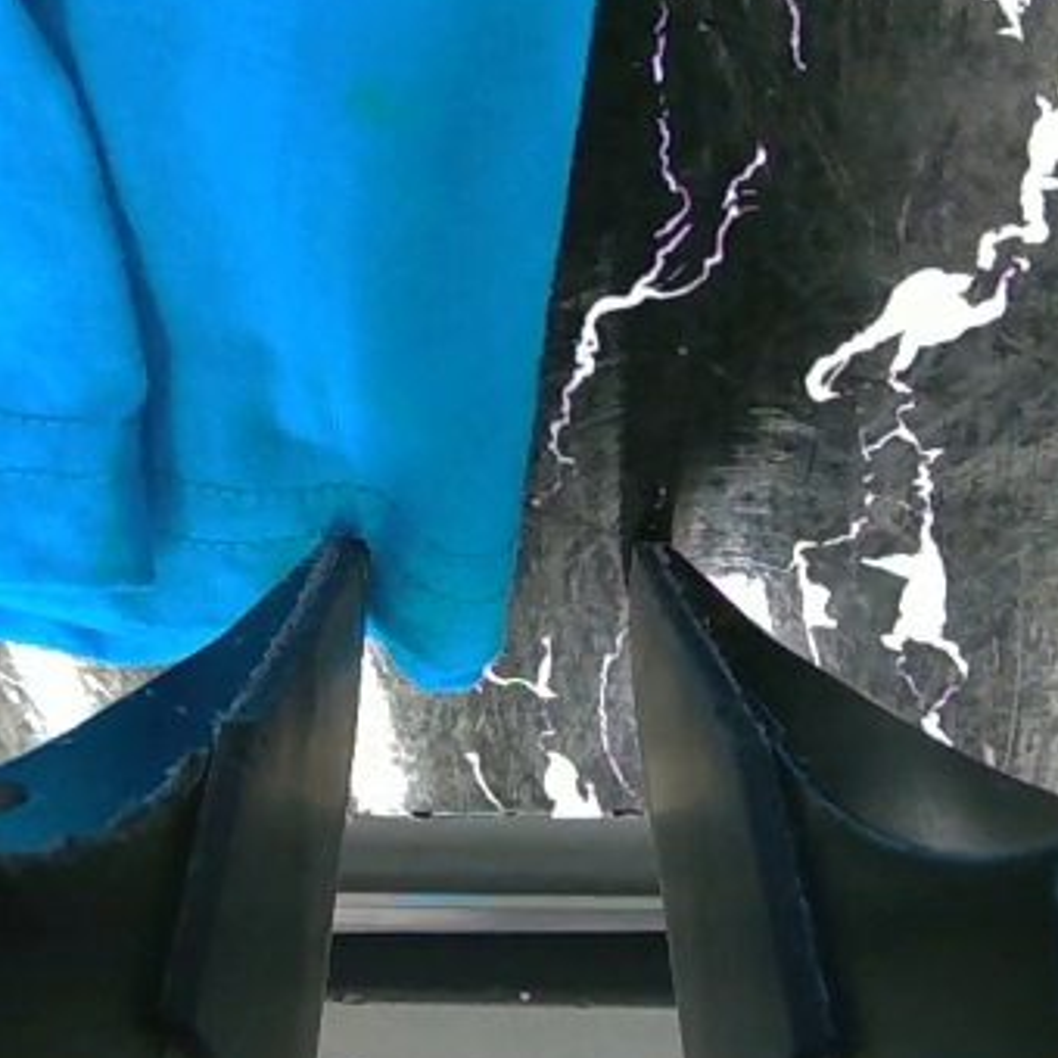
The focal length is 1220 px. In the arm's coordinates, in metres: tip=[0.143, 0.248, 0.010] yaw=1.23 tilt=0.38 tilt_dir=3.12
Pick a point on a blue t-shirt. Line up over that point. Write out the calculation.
Blue t-shirt: pixel (63, 66)
Going straight down, the gripper lands at: (492, 576)
Gap right in the image ≈ -0.042 m
Gap up in the image ≈ 0.062 m
Image right, in the arm's axes = (cos(yaw), sin(yaw)) = (cos(1.23), sin(1.23)) = (0.334, 0.942)
Image up, in the arm's axes = (-sin(yaw), cos(yaw)) = (-0.942, 0.334)
Move = gap right * image right + gap up * image up = -0.042 * (0.334, 0.942) + 0.062 * (-0.942, 0.334) = (-0.072, -0.019) m
Goal = tip + move = (0.143, 0.248) + (-0.072, -0.019) = (0.071, 0.229) m
Length of the move = sqrt((-0.072)^2 + (-0.019)^2) = 0.074 m
Lined up already (within 0.02 m)? 0.074 >= 0.02, so no
